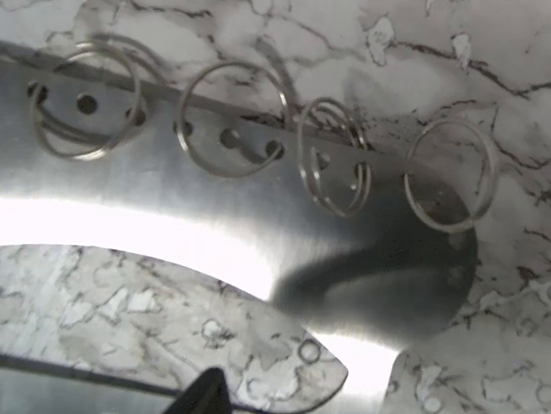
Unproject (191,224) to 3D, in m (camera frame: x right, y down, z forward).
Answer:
(-0.017, 0.003, 0.122)

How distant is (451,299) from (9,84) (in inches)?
4.28

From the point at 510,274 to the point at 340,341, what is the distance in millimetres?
44

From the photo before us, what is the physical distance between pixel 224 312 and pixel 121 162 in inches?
1.57

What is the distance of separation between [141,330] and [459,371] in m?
0.076

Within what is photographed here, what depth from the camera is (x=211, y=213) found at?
0.396ft

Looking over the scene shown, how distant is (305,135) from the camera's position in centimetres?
11.1

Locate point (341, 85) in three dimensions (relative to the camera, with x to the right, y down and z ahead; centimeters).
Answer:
(1.5, -2.6, 10.7)

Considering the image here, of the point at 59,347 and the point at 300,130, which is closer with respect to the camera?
the point at 300,130

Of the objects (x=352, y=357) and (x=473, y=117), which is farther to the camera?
(x=352, y=357)

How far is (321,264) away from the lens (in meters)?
0.118

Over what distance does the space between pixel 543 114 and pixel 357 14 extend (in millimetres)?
48

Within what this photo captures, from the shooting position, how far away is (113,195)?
12.4 centimetres

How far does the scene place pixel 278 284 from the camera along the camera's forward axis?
122 mm

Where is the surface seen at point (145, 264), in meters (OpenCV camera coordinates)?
(-0.028, 0.011, 0.127)

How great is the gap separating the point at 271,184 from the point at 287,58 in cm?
2.7

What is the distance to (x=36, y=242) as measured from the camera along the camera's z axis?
131mm

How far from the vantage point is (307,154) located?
11.2cm

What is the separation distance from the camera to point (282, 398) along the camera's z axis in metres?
0.129

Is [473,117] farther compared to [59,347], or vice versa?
[59,347]

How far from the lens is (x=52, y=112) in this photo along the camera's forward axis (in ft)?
0.402
